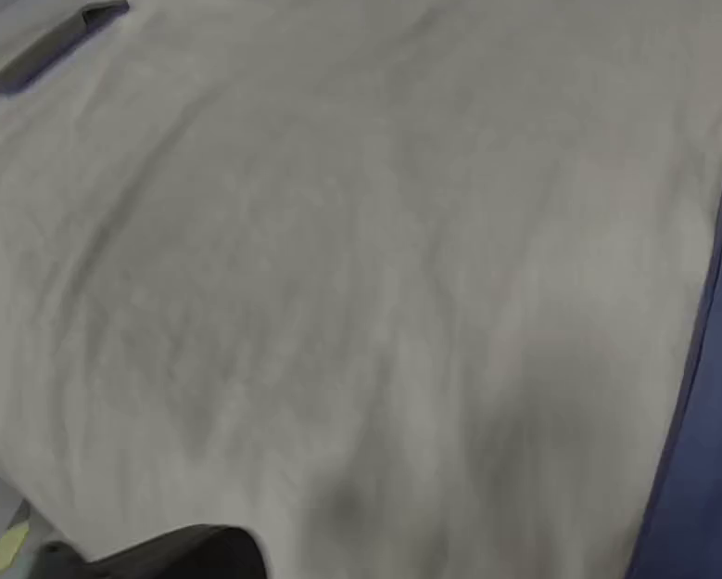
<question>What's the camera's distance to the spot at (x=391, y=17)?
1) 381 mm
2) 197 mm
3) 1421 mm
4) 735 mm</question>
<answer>1)</answer>
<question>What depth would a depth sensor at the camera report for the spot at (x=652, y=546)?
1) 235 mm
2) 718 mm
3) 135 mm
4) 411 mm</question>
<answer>3)</answer>
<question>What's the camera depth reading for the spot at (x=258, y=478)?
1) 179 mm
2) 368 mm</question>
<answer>1)</answer>
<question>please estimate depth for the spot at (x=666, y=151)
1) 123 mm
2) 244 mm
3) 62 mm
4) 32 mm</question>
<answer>2)</answer>
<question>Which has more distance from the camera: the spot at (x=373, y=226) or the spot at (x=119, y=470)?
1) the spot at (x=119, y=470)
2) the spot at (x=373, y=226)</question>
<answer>2)</answer>
